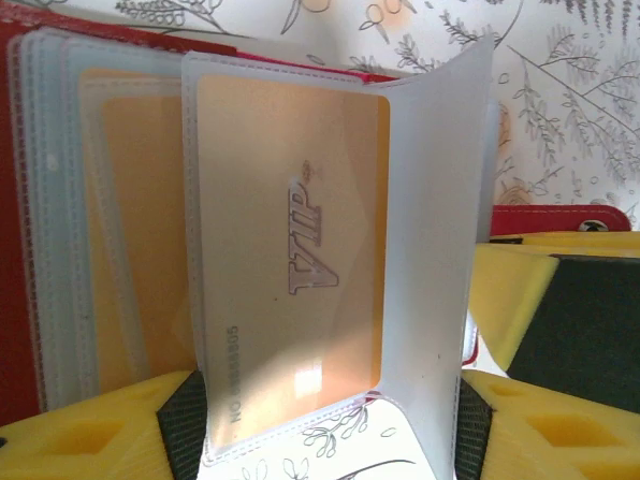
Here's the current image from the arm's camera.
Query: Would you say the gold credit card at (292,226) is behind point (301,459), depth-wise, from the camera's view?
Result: no
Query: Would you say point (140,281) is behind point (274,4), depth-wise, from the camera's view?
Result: no
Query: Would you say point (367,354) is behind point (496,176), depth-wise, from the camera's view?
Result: no
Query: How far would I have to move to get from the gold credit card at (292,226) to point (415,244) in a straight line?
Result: around 32 mm
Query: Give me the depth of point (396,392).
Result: around 123 mm
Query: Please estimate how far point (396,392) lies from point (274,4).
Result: around 114 mm
